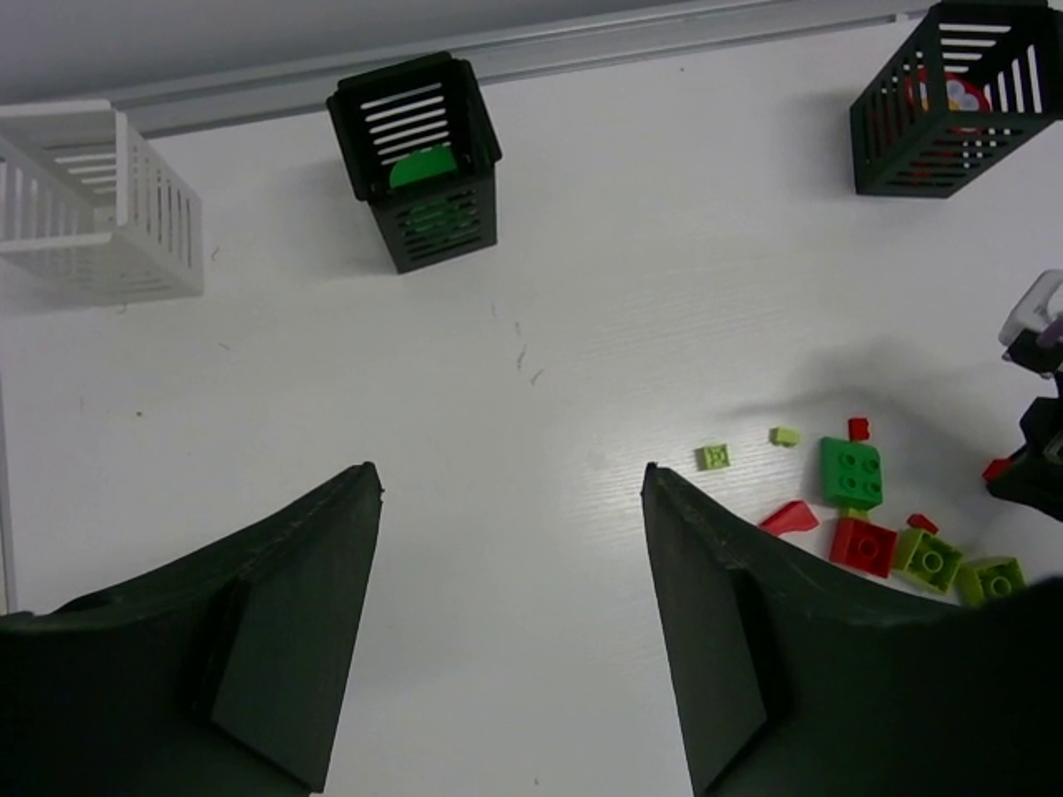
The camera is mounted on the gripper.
If someone assumed the black bin near 416,133 was exactly as large as the green brick near 851,464, would they underestimate or overestimate the size of the black bin near 416,133?
Answer:
underestimate
To push the red lego near 866,547 off the nearer of the photo's left and right edges, which side of it do I poke, right or left?
Answer:
left
To slide the green brick near 851,464 away from the centre of the photo, which side of it should I push, right or left?
Answer:
left
If you read the photo like a line of English text, does the green brick near 851,464 come after or before the middle?
Answer:
after
Suppose the length of the black bin near 416,133 minus the length of the green brick near 851,464 came out below zero. Must something have gone wrong?
Answer:
yes
